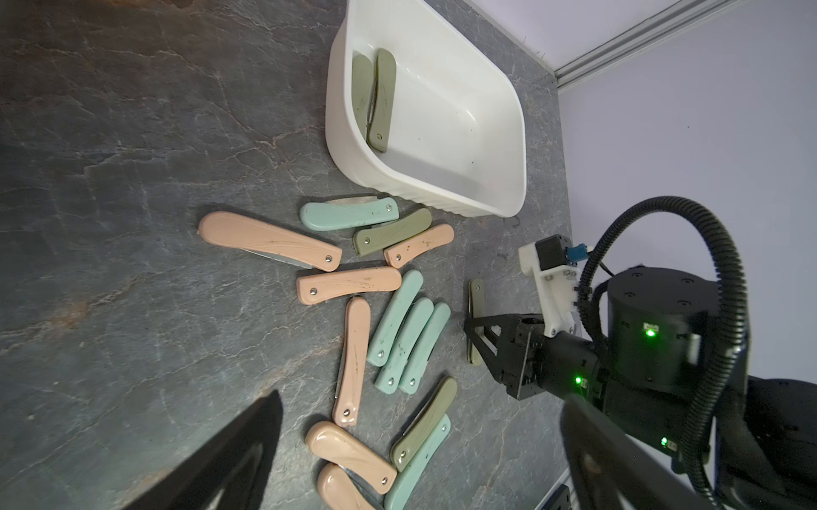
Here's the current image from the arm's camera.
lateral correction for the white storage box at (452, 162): right
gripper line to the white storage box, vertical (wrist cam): 18 mm up
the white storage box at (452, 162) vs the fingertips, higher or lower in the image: higher
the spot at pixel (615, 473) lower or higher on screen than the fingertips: lower
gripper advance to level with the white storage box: 312 mm
